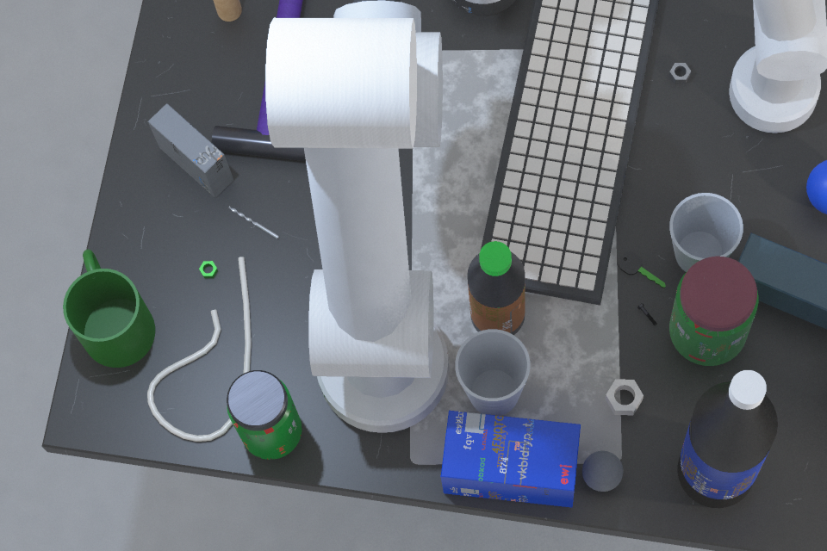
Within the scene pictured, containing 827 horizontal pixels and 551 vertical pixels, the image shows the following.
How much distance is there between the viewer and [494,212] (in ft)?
6.716

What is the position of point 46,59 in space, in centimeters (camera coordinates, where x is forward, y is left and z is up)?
(319.6, 58.6, 34.5)

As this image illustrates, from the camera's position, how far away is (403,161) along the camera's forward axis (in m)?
2.088

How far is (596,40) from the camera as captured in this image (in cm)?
210.0

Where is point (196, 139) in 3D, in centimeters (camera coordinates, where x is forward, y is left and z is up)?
(202.9, 22.0, 13.8)

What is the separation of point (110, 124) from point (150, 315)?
1.184 m

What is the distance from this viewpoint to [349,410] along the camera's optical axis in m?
1.965

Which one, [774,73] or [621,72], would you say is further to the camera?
[621,72]

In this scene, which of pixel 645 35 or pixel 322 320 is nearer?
pixel 322 320

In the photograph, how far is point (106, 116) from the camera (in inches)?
124.31

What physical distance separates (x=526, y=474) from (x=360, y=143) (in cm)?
48.1

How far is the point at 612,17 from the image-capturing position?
6.926 feet

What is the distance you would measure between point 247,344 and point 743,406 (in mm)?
562

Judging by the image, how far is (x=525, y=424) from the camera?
1.911 metres

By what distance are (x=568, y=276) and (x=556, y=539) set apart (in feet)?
3.163

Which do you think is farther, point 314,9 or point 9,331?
point 9,331

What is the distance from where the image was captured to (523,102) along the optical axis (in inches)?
82.06
